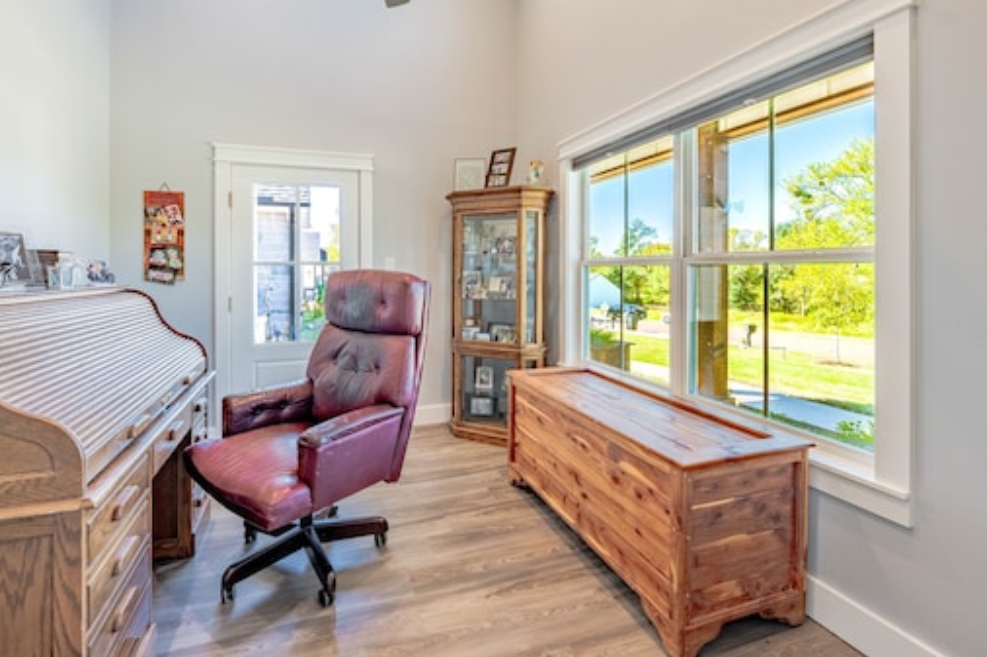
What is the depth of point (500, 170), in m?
3.787
